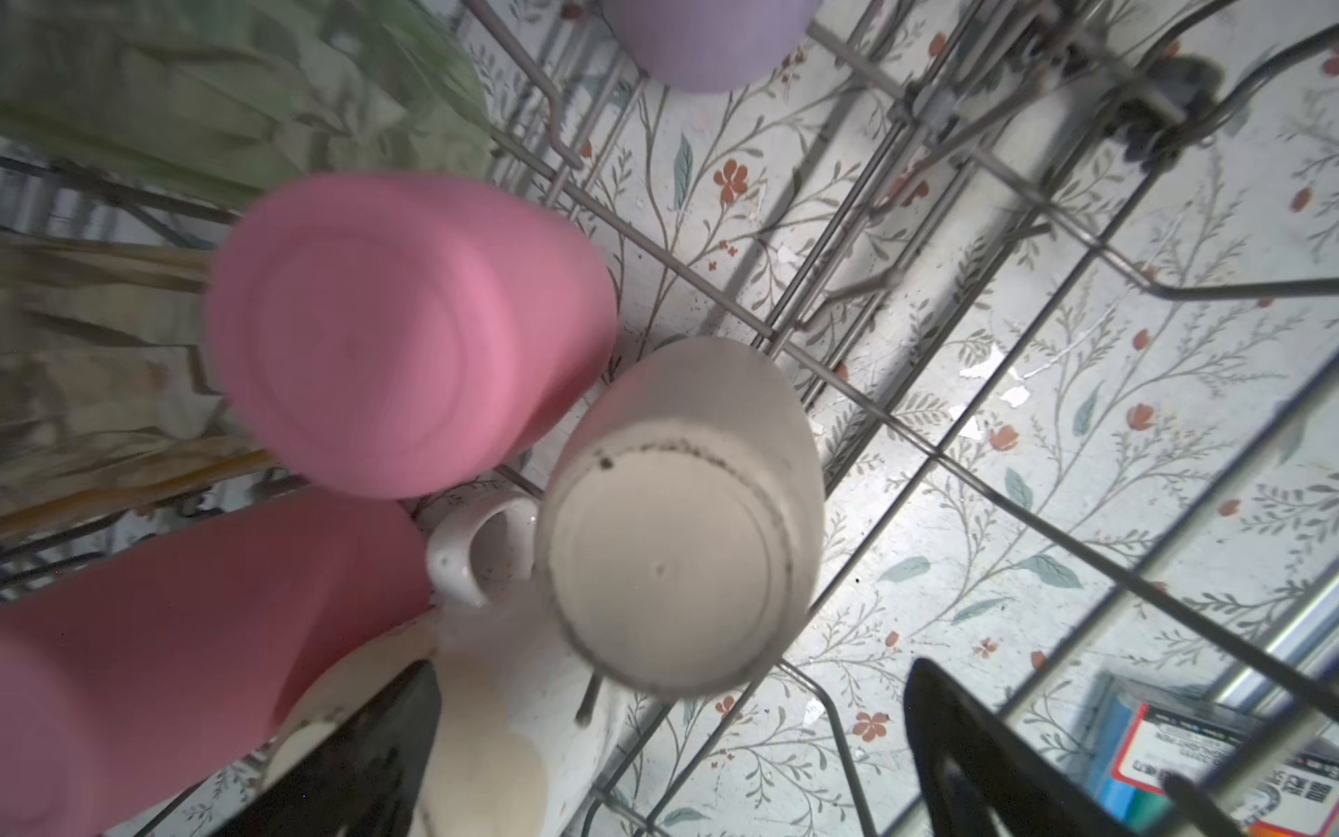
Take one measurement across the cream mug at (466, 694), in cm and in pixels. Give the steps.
Real span ~ 8.4 cm
Edges: (387, 632), (587, 791)
Span in the image = sqrt((587 - 387)**2 + (791 - 632)**2) = 256 px
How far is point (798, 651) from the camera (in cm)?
24.5
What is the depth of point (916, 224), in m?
0.204
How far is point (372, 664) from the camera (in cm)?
13.8
